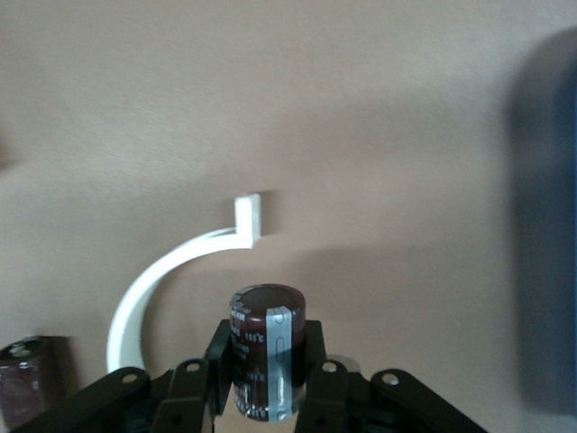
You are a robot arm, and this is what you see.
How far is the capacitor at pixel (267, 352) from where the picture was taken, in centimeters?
12.6 cm.

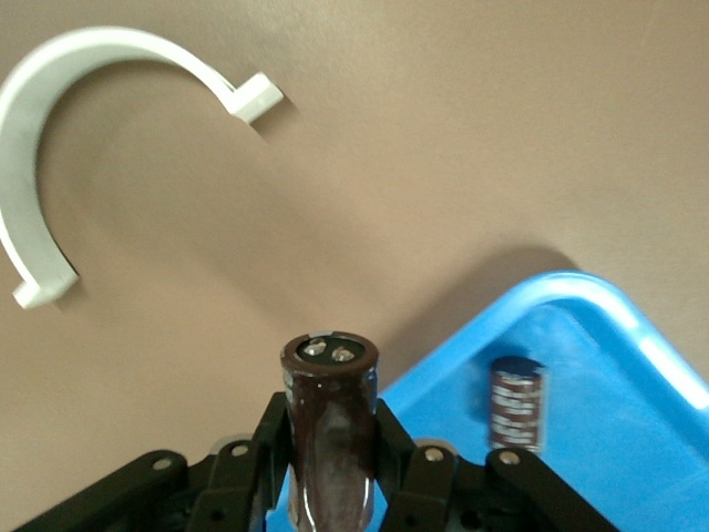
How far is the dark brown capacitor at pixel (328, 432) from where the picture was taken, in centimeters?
12.4 cm.

